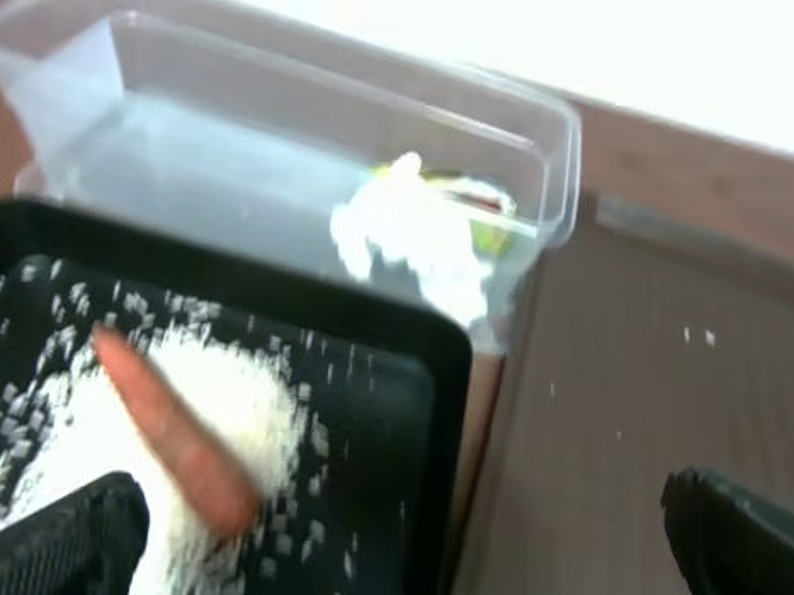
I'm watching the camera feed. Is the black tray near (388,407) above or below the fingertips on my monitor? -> In the image, the black tray near (388,407) is above the fingertips.
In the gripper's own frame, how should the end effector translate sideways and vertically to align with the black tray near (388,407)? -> Go 0.007m to the left and 0.112m down.
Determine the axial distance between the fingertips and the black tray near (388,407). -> Around 0.176m to go.
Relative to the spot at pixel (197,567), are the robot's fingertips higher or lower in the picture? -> In the picture, the robot's fingertips appear higher than the spot at pixel (197,567).
